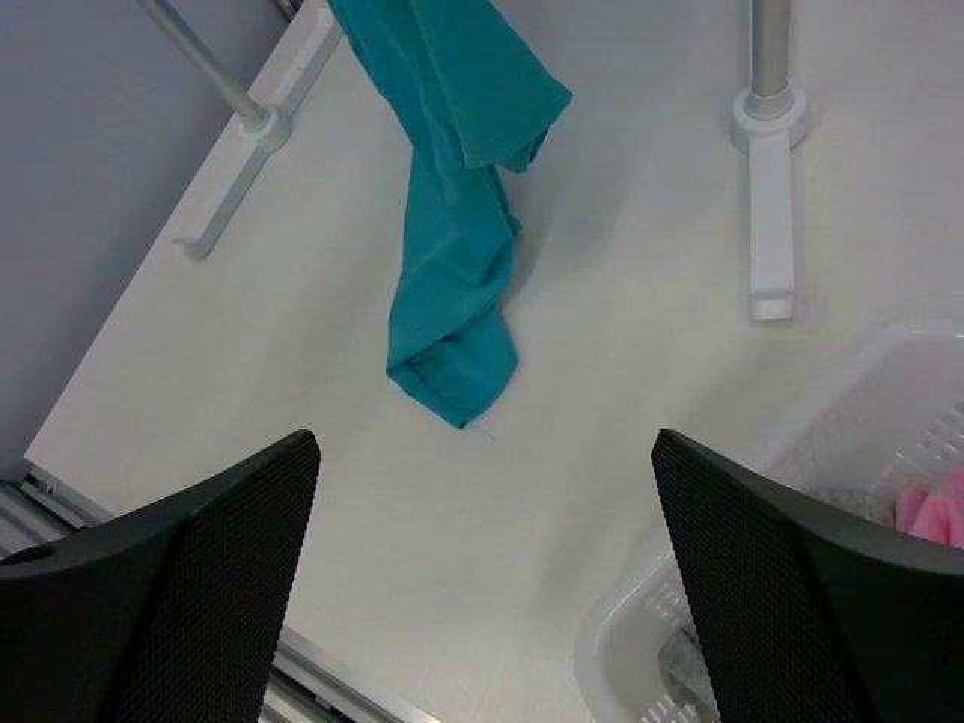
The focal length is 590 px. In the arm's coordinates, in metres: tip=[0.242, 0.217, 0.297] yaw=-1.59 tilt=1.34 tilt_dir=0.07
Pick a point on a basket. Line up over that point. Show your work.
Basket: pixel (878, 425)
Spot straight below the gripper: (643, 574)
Error right in the image ≈ 0.145 m
Error up in the image ≈ 0.065 m
Image right, in the arm's axes = (cos(yaw), sin(yaw)) = (cos(-1.59), sin(-1.59)) = (-0.019, -1.000)
Image up, in the arm's axes = (-sin(yaw), cos(yaw)) = (1.000, -0.019)
Move = error right * image right + error up * image up = 0.145 * (-0.019, -1.000) + 0.065 * (1.000, -0.019) = (0.062, -0.146) m
Goal = tip + move = (0.242, 0.217) + (0.062, -0.146) = (0.304, 0.071) m
Distance to move = sqrt(0.062^2 + (-0.146)^2) = 0.159 m
Lined up already (within 0.02 m)? 0.159 >= 0.02, so no
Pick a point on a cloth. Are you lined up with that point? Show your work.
Cloth: pixel (470, 94)
Spot straight below the gripper: (643, 574)
Error right in the image ≈ -0.027 m
Error up in the image ≈ 0.205 m
Image right, in the arm's axes = (cos(yaw), sin(yaw)) = (cos(-1.59), sin(-1.59)) = (-0.019, -1.000)
Image up, in the arm's axes = (-sin(yaw), cos(yaw)) = (1.000, -0.019)
Move = error right * image right + error up * image up = -0.027 * (-0.019, -1.000) + 0.205 * (1.000, -0.019) = (0.206, 0.023) m
Goal = tip + move = (0.242, 0.217) + (0.206, 0.023) = (0.448, 0.240) m
Distance to move = sqrt(0.206^2 + 0.023^2) = 0.207 m
Lined up (within 0.02 m)? 0.207 >= 0.02, so no
